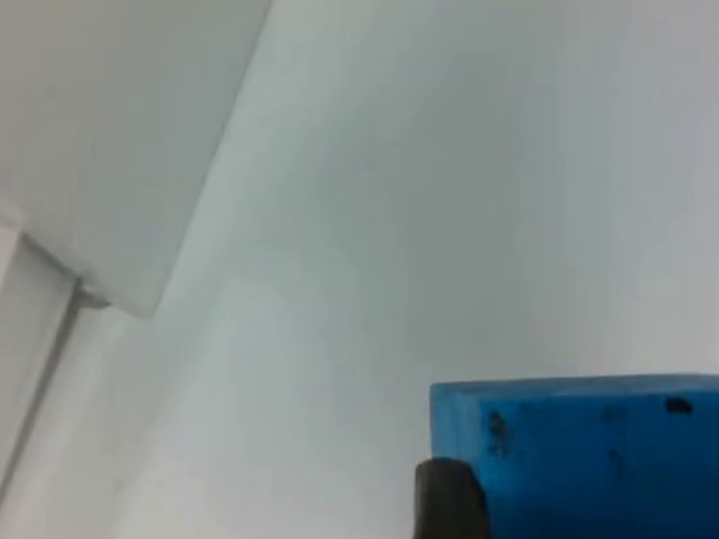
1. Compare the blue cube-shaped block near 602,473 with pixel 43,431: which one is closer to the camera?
Closer: the blue cube-shaped block near 602,473
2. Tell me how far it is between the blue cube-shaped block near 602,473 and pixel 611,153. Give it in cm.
~29.0 centimeters
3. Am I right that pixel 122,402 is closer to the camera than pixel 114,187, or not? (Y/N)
N
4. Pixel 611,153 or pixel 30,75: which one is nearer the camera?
The nearer one is pixel 30,75.
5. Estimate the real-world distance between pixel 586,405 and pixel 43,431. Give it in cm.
Roughly 28.3 centimeters in a straight line.
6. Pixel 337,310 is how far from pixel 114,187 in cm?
My estimate is 11.5 centimeters.
